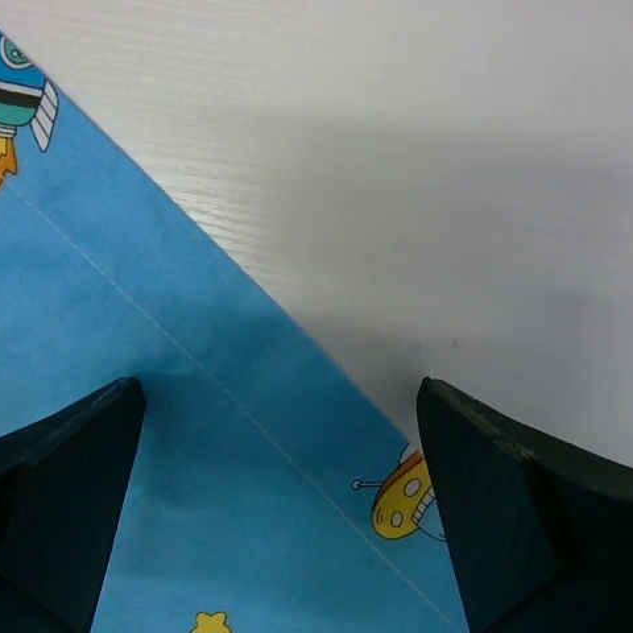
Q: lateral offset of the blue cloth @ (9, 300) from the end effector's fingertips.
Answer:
8 centimeters left
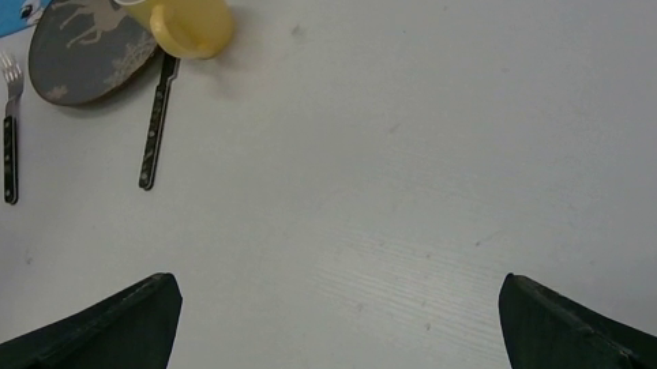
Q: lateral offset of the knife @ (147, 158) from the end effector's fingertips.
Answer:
18 centimeters left
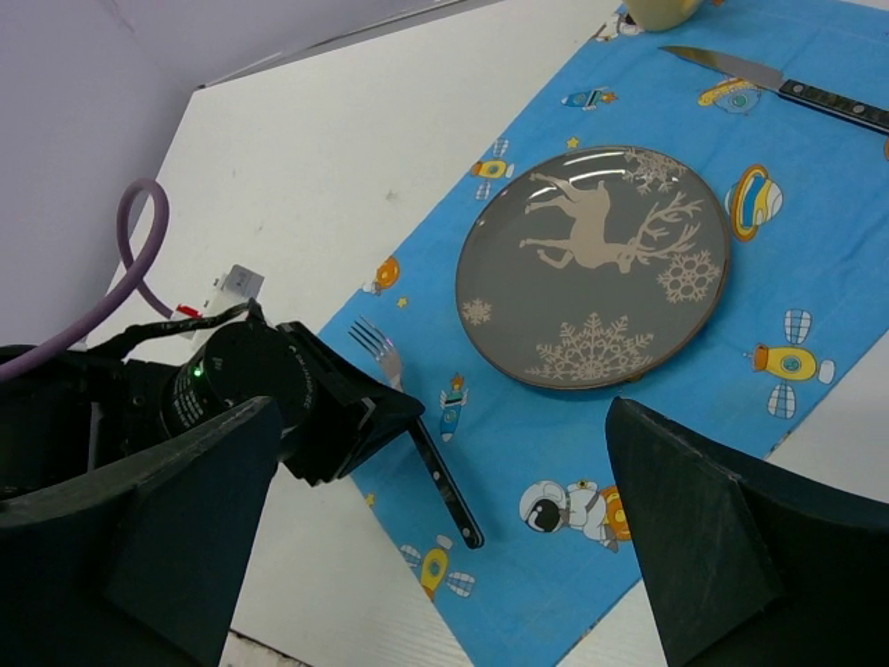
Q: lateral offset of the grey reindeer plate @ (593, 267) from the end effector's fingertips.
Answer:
12 centimeters right
